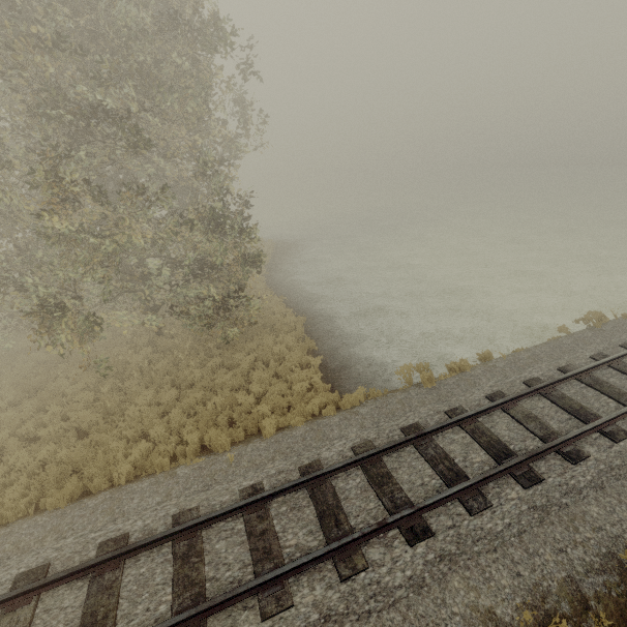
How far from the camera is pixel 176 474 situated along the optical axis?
326 inches

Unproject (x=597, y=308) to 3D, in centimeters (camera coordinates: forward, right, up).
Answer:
(1558, 1360, 24)

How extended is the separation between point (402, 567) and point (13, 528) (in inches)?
330

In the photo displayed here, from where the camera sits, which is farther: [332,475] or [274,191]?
[274,191]

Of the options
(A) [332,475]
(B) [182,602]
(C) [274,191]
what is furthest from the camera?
(C) [274,191]

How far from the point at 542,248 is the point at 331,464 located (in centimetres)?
2453

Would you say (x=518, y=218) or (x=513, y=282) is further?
(x=518, y=218)

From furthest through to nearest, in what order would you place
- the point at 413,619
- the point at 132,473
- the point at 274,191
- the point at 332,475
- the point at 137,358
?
the point at 274,191 > the point at 137,358 > the point at 132,473 > the point at 332,475 > the point at 413,619

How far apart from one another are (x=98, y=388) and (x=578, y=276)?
2491 cm

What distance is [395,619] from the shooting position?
534 cm

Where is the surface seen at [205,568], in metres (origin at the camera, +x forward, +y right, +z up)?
(6.17, -1.99, -4.69)

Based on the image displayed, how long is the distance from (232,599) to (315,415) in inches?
199

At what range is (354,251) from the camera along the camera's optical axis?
1036 inches

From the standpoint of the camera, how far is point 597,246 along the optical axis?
23.4 metres

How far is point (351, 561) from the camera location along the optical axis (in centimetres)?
596

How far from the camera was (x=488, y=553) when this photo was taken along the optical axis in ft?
19.8

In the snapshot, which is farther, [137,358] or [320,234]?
[320,234]

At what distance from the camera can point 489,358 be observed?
467 inches

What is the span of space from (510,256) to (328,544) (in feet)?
76.3

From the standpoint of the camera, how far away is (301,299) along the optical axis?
61.0 feet

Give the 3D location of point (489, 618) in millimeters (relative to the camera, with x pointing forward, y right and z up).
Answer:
(5238, 2812, -4842)

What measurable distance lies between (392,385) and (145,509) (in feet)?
25.6
